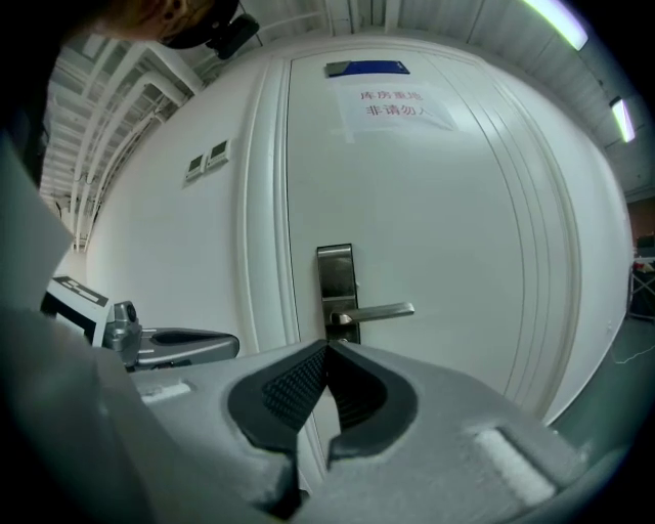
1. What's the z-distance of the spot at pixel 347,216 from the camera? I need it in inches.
11.8 in
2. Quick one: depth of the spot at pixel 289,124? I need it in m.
0.326 m
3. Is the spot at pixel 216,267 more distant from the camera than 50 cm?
no
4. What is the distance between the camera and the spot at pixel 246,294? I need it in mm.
316 mm
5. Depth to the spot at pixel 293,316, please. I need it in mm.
310 mm
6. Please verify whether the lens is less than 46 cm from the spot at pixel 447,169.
yes
